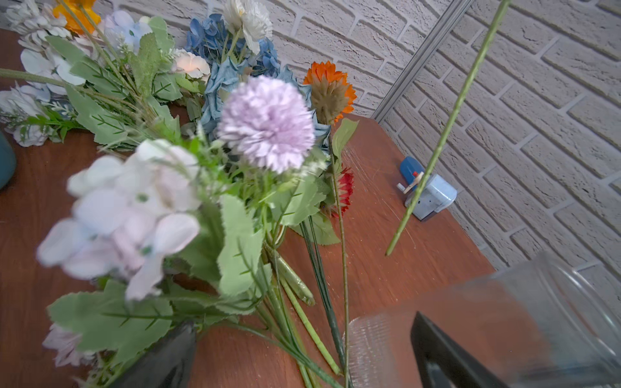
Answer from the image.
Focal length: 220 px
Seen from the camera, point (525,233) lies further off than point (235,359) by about 0.33 m.
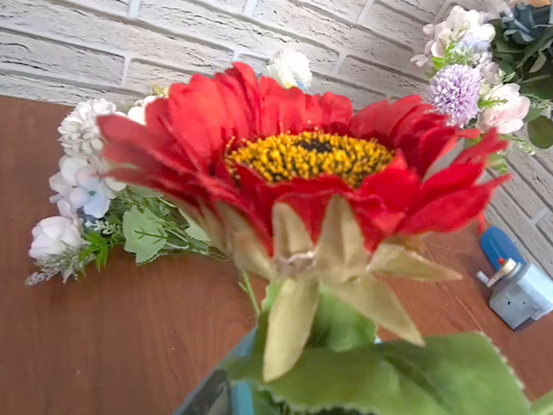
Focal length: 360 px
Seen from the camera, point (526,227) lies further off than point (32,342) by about 0.37 m.
